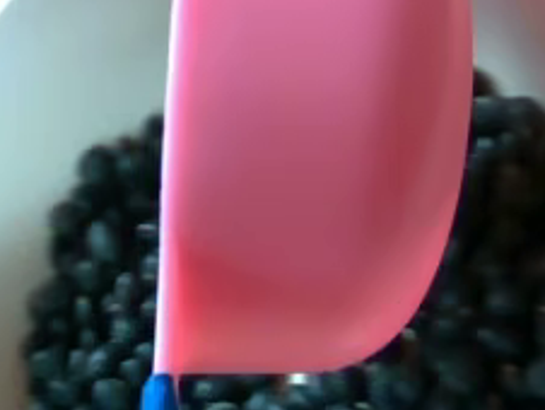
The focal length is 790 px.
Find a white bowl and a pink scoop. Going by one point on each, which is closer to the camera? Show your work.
White bowl: pixel (54, 83), depth ≈ 20.1 cm
Pink scoop: pixel (321, 61), depth ≈ 9.2 cm
Depths: 9.2 < 20.1
Answer: pink scoop
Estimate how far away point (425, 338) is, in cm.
14.8
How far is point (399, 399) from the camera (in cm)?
14.9
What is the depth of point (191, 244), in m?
0.094
